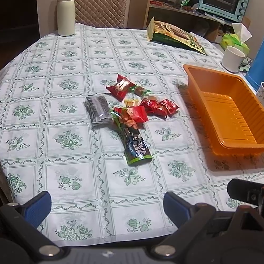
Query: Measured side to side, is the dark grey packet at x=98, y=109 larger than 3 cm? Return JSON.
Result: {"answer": true}
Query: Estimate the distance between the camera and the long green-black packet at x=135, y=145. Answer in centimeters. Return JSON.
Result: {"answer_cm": 35.2}
